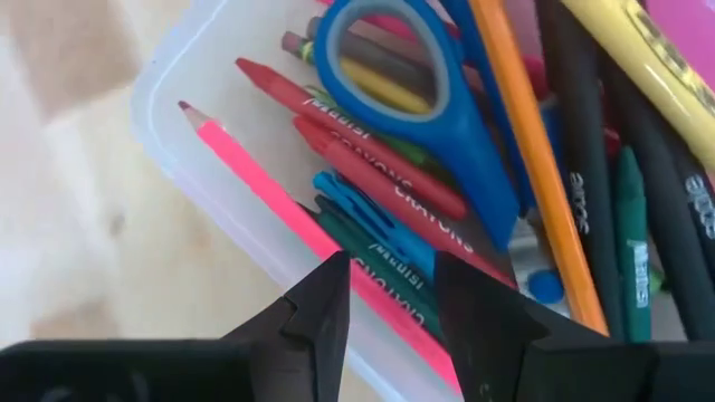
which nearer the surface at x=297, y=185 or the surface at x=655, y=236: The surface at x=655, y=236
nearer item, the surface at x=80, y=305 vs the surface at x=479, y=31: The surface at x=479, y=31
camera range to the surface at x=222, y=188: 0.14 meters
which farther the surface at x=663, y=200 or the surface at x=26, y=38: The surface at x=26, y=38
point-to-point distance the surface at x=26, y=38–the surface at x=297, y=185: 0.13 meters
